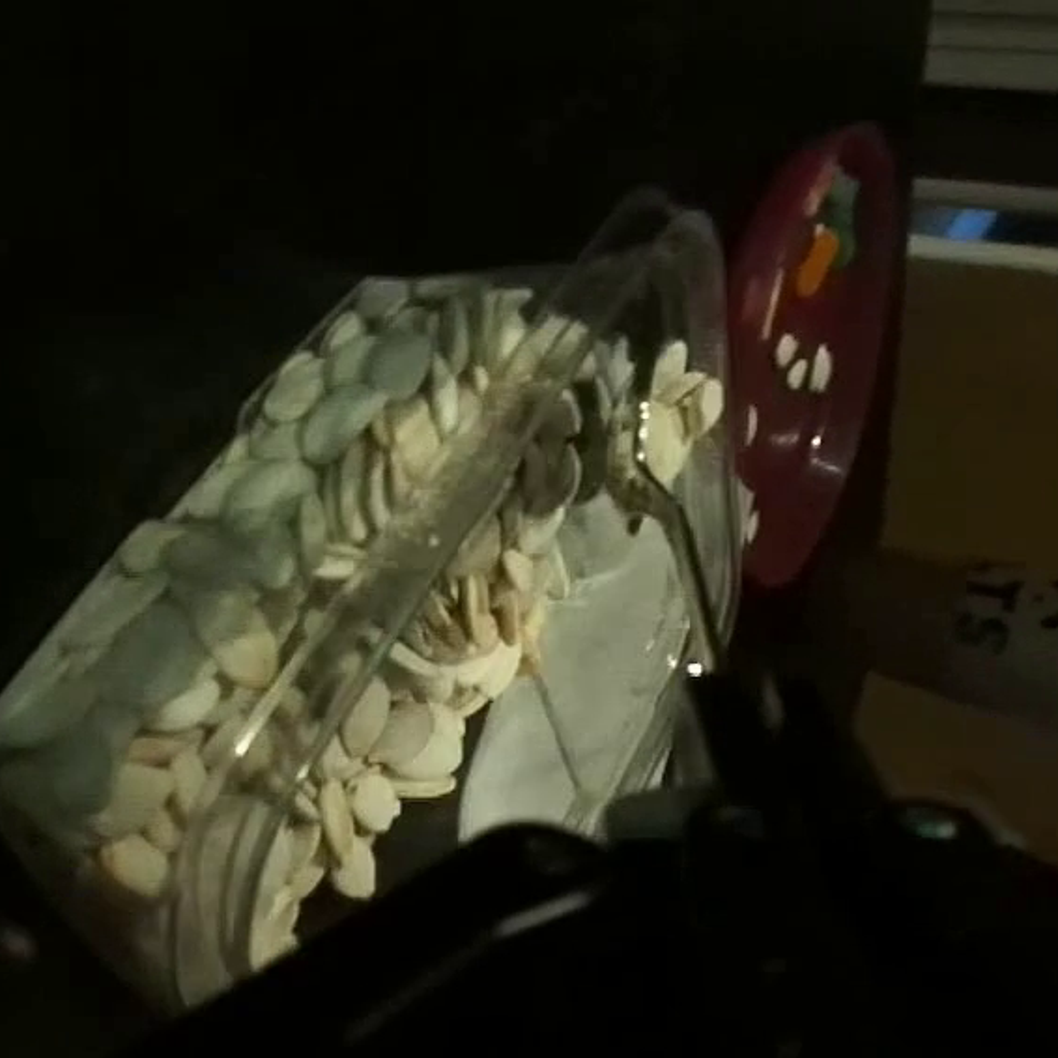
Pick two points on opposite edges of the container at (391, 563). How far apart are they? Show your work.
Actual size: about 17.1 cm
Edge pixels: (121, 972), (721, 270)
Size in the image = sqrt((721 - 121)^2 + (972 - 270)^2) = 923 px
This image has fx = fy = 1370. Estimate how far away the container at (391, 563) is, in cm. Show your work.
Distance = focal length * actual size / size in the image = 1370 * 17.1 / 923 = 25.4 cm
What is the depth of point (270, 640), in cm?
22.4
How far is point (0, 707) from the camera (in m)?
0.21
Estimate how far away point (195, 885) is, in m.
0.22
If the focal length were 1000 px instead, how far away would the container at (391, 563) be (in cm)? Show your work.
Distance = focal length * actual size / size in the image = 1000 * 17.1 / 923 = 18.5 cm
